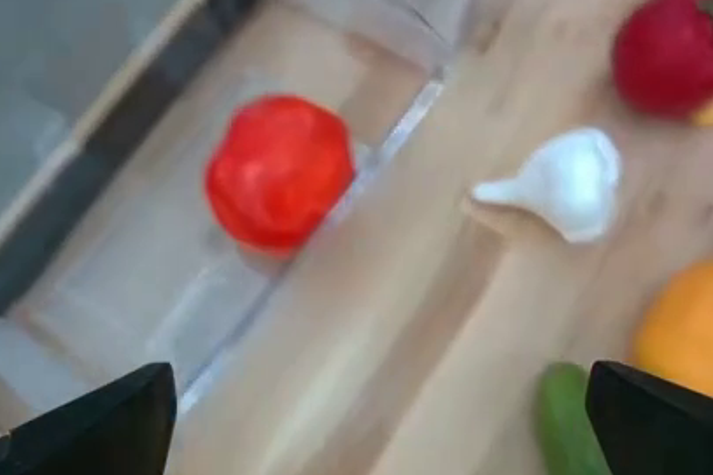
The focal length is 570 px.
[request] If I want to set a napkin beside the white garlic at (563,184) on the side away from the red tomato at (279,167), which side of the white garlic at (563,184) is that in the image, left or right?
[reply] Right
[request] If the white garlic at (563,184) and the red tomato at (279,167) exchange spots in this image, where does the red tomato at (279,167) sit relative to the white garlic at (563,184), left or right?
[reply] Right
